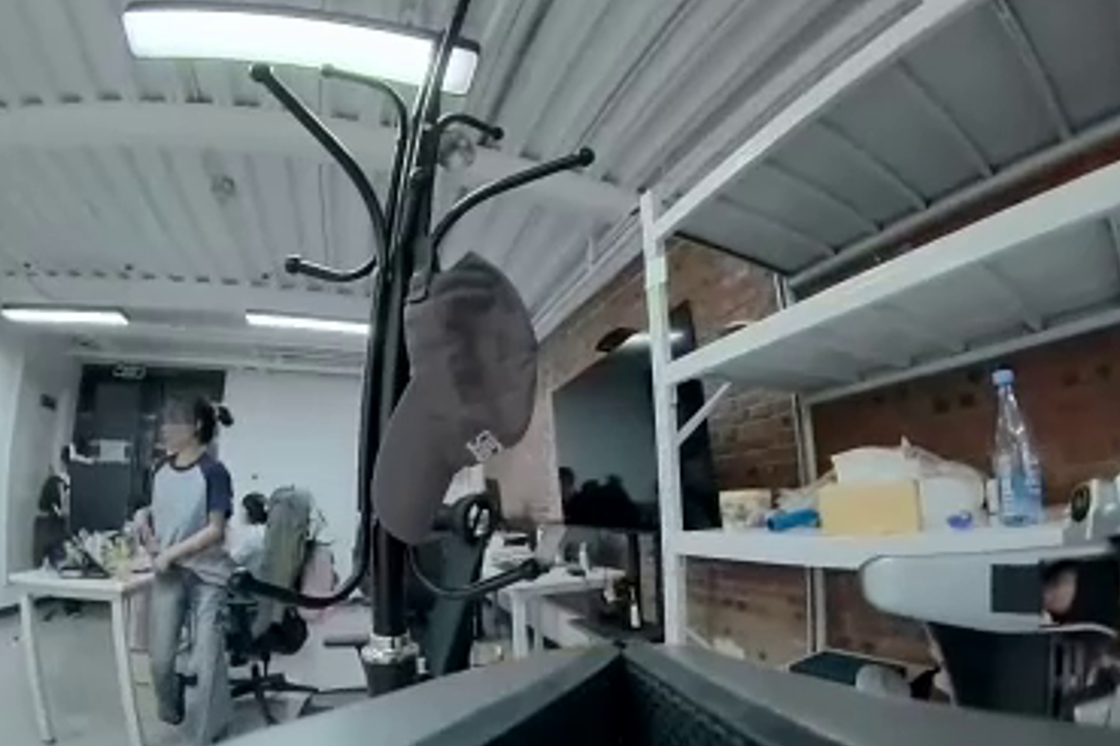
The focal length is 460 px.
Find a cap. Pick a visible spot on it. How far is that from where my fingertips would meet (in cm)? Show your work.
Where the fingertips would meet: pixel (644, 635), depth ≈ 11.0 cm
Cap: pixel (453, 371), depth ≈ 37.7 cm
Ahead = object depth − fingertip depth = 37.7 − 11.0 = 26.7 cm
Right of the fingertips ≈ -14.3 cm
Down from the fingertips ≈ -9.9 cm
Total distance = √(ahead² + right² + down²) = √(26.7² + (-14.3)² + (-9.9)²) = 31.9 cm
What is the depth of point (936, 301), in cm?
69.2
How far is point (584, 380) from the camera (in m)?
2.11
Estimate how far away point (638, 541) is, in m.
1.94
